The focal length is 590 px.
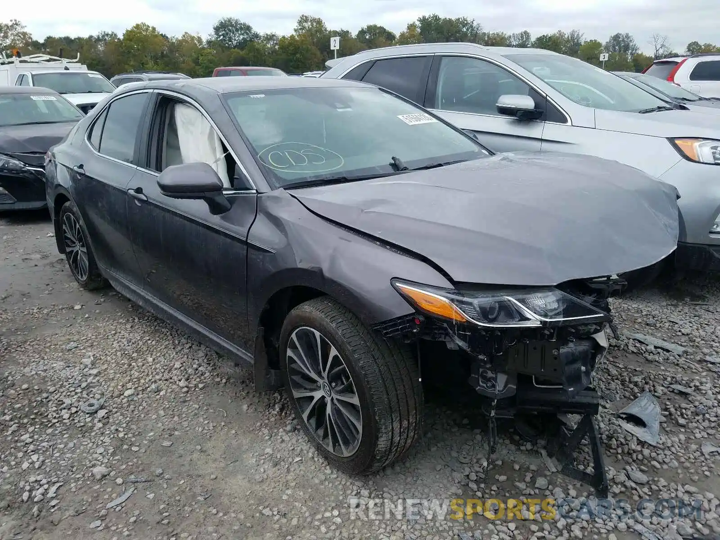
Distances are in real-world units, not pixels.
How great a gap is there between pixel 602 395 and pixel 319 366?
1.52 metres

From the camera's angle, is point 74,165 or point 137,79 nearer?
point 74,165

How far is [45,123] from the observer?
26.0ft

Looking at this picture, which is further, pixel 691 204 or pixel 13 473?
pixel 691 204

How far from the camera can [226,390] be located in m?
3.26

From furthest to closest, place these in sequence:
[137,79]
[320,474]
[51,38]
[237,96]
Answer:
[51,38] > [137,79] > [237,96] > [320,474]

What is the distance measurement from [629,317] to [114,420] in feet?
10.5

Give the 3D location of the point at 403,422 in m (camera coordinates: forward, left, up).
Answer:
(2.27, -0.17, -0.59)

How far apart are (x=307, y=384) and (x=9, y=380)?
78.5 inches

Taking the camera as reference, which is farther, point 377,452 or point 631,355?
point 631,355

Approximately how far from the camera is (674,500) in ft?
7.52

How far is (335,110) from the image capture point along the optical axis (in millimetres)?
3229

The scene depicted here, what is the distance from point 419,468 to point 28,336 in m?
2.94

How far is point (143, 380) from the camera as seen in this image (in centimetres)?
340

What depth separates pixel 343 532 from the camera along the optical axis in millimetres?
2223

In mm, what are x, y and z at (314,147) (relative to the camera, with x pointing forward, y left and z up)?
(2943, 227, 616)

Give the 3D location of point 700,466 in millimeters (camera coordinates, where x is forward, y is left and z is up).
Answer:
(2463, -1431, -828)

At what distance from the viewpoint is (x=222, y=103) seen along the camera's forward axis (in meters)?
3.00

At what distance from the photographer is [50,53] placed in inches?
2104

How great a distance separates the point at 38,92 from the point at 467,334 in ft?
28.7

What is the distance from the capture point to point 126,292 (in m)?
3.94

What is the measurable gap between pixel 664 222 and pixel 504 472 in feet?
4.16

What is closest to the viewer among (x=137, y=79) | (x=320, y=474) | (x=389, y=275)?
(x=389, y=275)
